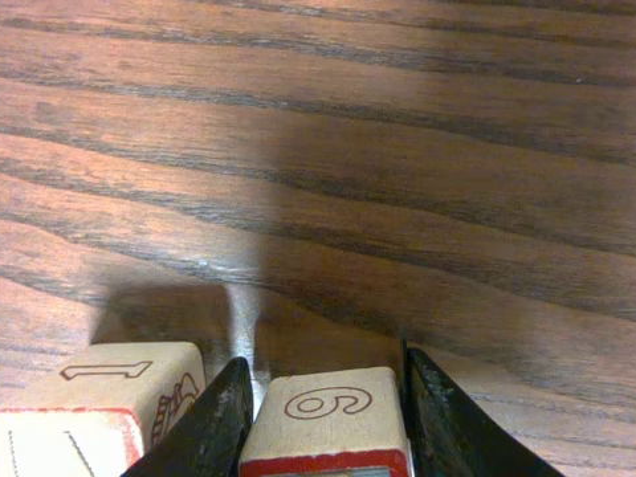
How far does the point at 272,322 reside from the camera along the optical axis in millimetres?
102

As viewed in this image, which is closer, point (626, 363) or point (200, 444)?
point (200, 444)

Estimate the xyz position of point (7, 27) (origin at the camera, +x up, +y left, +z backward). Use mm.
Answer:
(48, 71, -97)

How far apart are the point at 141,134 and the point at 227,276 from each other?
0.04 metres

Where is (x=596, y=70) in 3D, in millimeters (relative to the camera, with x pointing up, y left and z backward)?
(34, -57, -87)

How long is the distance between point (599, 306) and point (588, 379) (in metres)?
0.02

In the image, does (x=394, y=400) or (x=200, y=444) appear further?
(x=394, y=400)

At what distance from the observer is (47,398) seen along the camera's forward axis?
0.263ft

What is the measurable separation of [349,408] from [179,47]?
8.5cm

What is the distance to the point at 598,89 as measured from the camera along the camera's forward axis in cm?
8.7

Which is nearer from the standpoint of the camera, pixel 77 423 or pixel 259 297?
pixel 77 423

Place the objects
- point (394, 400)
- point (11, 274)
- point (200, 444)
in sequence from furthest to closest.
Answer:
point (11, 274)
point (394, 400)
point (200, 444)

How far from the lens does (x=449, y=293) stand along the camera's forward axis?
0.10 metres

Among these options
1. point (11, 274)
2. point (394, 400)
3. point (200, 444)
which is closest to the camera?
point (200, 444)

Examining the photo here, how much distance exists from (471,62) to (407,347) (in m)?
0.06

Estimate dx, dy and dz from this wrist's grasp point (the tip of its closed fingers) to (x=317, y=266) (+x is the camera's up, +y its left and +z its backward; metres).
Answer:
(0.028, 0.000, -0.004)

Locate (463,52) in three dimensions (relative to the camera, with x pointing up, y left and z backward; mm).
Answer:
(39, -30, -89)

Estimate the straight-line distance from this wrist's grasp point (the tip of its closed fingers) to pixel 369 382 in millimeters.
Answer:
12

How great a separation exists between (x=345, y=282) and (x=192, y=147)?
4.6 centimetres

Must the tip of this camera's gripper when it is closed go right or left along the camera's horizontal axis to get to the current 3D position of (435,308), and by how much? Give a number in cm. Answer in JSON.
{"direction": "right", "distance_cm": 2.7}

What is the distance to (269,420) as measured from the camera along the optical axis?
0.08 metres

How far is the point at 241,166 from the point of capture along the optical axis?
97mm

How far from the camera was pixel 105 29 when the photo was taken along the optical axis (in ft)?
0.31

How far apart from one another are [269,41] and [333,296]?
0.06m

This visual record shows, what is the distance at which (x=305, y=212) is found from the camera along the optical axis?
97 millimetres

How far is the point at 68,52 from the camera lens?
0.10 meters
